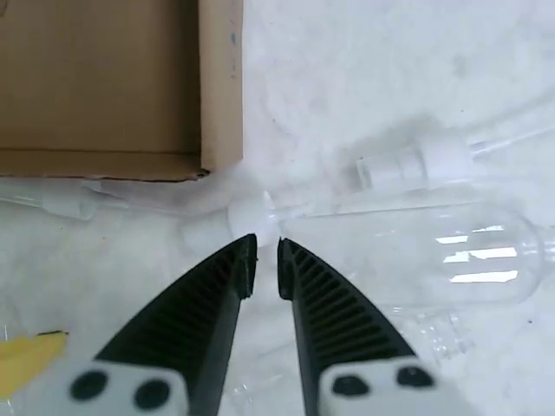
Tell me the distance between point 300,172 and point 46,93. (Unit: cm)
12.3 cm
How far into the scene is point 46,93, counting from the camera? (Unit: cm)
18.1 cm
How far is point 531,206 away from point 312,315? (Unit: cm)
13.4 cm
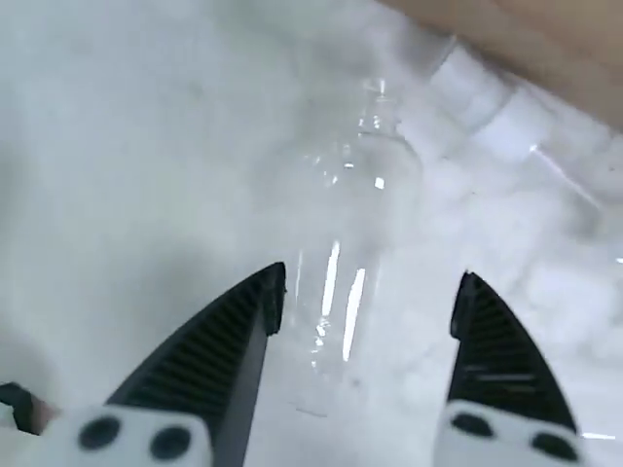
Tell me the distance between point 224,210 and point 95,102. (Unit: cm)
6.3 cm
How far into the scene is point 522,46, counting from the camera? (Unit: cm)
15.0 cm
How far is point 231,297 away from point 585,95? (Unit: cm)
13.6 cm
